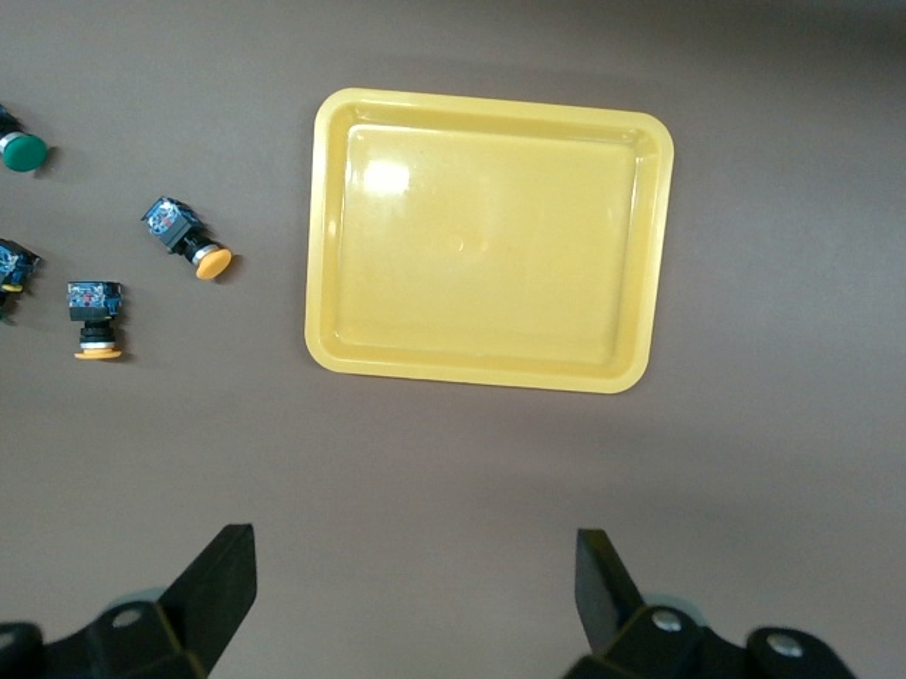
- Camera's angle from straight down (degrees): 7
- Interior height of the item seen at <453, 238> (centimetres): 2.2
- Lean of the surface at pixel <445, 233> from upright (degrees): 90
